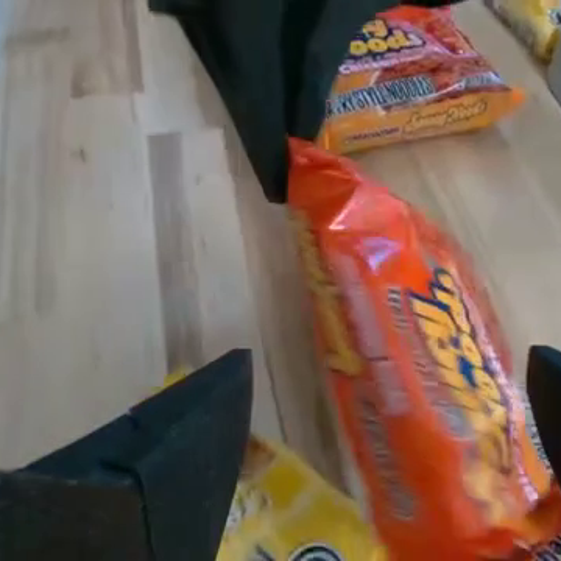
Suppose a robot drags the far-corner orange packet at 419,88 a little to the right. Relative to the image, is that away from the centre or toward the centre?
Answer: Away from the centre
Loading items starting from the right side of the image, is the far-corner orange packet at 419,88 loaded after or before the yellow Maruchan noodle packet at 295,521?
Answer: Before
